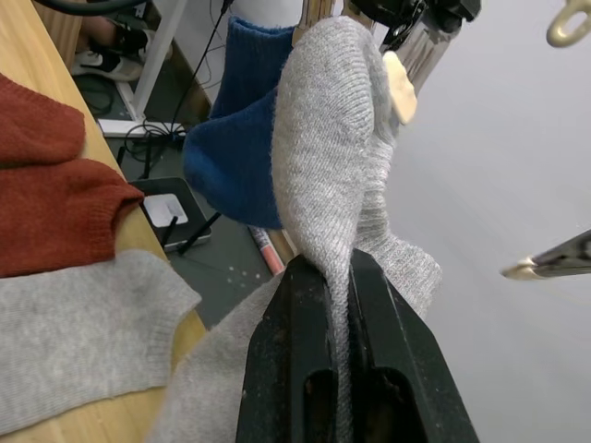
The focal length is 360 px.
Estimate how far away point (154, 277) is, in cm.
25.2
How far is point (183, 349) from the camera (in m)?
0.24
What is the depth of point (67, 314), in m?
0.21
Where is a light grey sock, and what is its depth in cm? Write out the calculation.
Location: (87, 331)
Edges: (77, 267), (107, 397)
Size in the image = √((107 − 77)² + (397 − 267)²) = 133 px
True size ≈ 8.1 cm
Distance from the camera = focal length × true size / size in the image = 360 × 8.1 / 133 = 21.9 cm
